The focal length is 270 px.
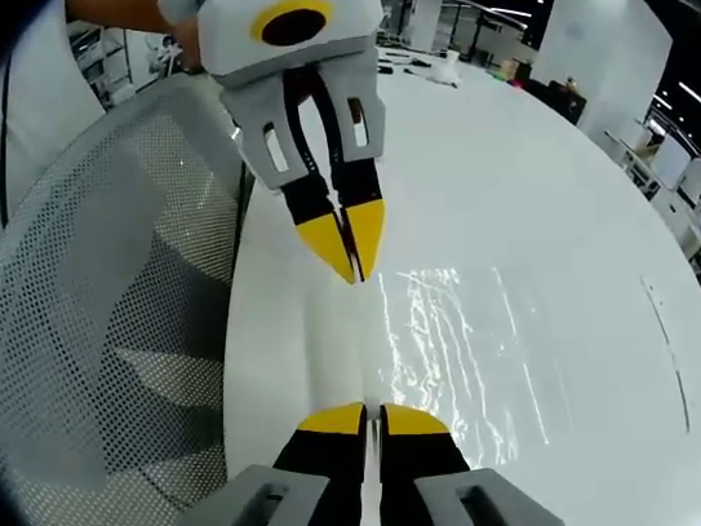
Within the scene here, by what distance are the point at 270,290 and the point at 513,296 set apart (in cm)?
21.6

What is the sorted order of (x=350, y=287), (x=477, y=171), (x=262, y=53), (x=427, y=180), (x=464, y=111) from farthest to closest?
(x=464, y=111), (x=477, y=171), (x=427, y=180), (x=350, y=287), (x=262, y=53)

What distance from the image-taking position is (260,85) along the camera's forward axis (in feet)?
0.361

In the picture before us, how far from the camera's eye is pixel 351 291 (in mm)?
216

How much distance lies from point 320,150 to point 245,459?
35.1cm

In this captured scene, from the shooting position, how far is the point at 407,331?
0.646ft

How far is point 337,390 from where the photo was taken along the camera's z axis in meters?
0.167

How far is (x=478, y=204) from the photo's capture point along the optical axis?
0.985 feet

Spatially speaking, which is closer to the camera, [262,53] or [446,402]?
[262,53]

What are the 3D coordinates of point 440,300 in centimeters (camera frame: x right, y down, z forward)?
(7.4, 3.1, 21.5)

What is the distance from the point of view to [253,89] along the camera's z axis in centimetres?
11.1

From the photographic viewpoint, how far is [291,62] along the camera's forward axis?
10.0 cm

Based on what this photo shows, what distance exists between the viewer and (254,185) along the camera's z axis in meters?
0.290

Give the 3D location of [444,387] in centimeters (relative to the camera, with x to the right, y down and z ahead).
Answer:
(6.6, 8.8, 17.1)

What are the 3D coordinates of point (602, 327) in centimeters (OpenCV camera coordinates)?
(28.2, 7.1, 20.3)

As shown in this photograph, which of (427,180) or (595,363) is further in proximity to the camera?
(427,180)

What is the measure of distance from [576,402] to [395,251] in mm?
226

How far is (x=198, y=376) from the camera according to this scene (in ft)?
0.579

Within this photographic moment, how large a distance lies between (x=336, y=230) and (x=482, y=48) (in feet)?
19.826

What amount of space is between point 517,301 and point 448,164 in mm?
220

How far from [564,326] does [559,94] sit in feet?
8.032

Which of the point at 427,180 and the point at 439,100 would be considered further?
the point at 439,100

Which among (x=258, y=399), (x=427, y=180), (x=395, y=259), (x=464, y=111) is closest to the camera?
(x=258, y=399)
